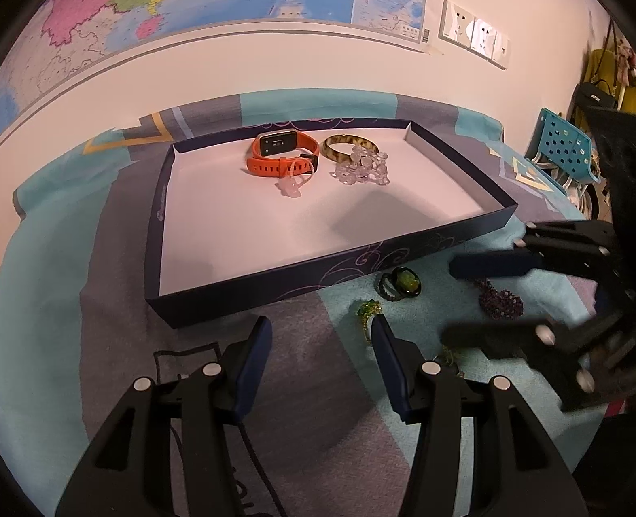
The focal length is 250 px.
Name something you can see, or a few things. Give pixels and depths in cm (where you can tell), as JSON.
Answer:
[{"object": "clear crystal bracelet", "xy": [363, 169]}, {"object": "green stone ring", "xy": [401, 283]}, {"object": "blue perforated chair", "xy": [562, 138]}, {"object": "map", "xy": [198, 21]}, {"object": "pink bead bracelet", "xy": [293, 178]}, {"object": "shallow dark blue tray", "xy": [278, 275], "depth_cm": 11.8}]

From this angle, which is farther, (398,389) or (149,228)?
(149,228)

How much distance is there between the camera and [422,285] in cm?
15.2

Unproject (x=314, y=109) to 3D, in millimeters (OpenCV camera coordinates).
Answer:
(-5, -215, 313)

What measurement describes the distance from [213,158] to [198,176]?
0.03 m

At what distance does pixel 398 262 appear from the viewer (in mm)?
157

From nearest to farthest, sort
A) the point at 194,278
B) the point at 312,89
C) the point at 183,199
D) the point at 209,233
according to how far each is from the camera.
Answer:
the point at 194,278 < the point at 209,233 < the point at 183,199 < the point at 312,89

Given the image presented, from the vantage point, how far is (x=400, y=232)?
0.591 feet

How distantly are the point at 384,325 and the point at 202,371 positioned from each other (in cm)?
7.6

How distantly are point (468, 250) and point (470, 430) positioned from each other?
137mm

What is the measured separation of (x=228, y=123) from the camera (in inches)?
11.22

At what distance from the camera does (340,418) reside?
0.10 meters

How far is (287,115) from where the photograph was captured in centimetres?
30.6

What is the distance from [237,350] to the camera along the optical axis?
0.09 meters

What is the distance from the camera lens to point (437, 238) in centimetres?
15.3

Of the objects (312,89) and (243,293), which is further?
(312,89)

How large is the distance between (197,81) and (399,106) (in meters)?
0.32

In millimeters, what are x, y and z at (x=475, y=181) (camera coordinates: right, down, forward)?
(170, -83, 220)
